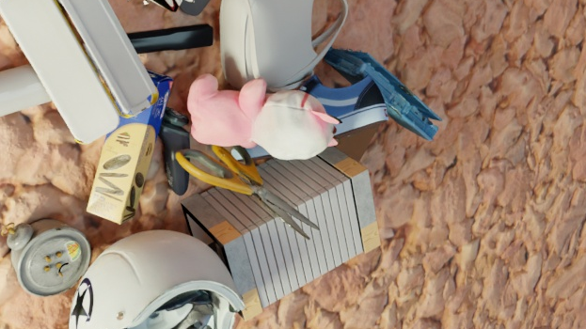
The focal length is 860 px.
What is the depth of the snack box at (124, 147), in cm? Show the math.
Opposite edges: (149, 72), (109, 221)
True size across the line of sight ≈ 20.8 cm
Size in the image = √((149 − 109)² + (221 − 72)²) = 154 px
Depth = focal length × true size ÷ size in the image = 860 × 20.8 ÷ 154 = 116.2 cm
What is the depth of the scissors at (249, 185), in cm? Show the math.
Opposite edges: (178, 151), (319, 228)
True size across the line of sight ≈ 22.3 cm
Size in the image = √((319 − 178)² + (228 − 151)²) = 161 px
Depth = focal length × true size ÷ size in the image = 860 × 22.3 ÷ 161 = 119.1 cm
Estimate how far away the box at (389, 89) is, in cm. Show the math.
Opposite edges: (332, 48), (435, 136)
True size across the line of sight ≈ 21.8 cm
Size in the image = √((435 − 332)² + (136 − 48)²) = 135 px
Depth = focal length × true size ÷ size in the image = 860 × 21.8 ÷ 135 = 138.9 cm
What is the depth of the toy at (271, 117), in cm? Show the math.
Opposite edges: (186, 102), (334, 132)
True size across the line of sight ≈ 20.7 cm
Size in the image = √((334 − 186)² + (132 − 102)²) = 151 px
Depth = focal length × true size ÷ size in the image = 860 × 20.7 ÷ 151 = 117.9 cm
